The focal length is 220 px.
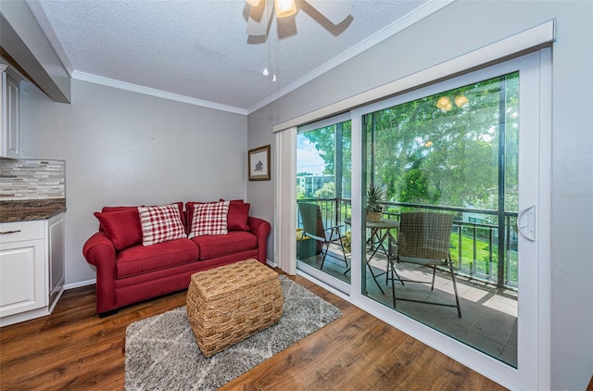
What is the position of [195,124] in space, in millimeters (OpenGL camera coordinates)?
(-1484, 1037, -3264)

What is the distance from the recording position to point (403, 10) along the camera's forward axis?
5.15 ft

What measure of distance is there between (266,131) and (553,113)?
2850 millimetres

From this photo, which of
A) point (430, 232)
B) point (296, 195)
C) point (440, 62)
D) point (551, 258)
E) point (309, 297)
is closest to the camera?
point (551, 258)

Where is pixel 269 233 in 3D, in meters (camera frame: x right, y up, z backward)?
(-0.40, -0.56, -3.27)

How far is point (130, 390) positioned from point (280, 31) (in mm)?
2600

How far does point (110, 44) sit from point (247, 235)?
7.53 feet

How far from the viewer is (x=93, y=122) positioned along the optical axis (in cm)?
258

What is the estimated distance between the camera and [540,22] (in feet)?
3.70

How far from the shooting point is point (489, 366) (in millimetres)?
1405

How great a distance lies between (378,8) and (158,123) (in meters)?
2.82

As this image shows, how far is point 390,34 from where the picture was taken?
1739 mm

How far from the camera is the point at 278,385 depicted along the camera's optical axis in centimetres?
132

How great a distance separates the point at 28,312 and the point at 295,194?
2.66 metres

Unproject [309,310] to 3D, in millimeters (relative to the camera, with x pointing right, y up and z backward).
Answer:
(124, -1066, -2062)

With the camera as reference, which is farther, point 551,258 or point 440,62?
point 440,62

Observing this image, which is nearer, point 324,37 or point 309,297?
point 324,37

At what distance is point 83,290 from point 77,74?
93.7 inches

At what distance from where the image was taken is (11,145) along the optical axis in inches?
79.2

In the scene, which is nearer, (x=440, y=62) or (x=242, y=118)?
(x=440, y=62)

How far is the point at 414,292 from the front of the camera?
6.23ft

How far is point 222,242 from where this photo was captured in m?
2.64

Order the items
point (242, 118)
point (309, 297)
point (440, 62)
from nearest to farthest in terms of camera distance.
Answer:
1. point (440, 62)
2. point (309, 297)
3. point (242, 118)
